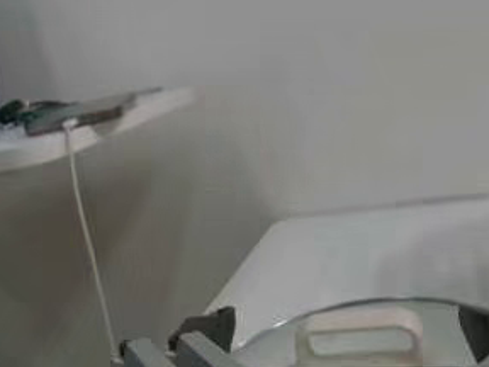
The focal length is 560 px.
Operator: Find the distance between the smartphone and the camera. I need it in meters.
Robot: That's 0.474 meters.
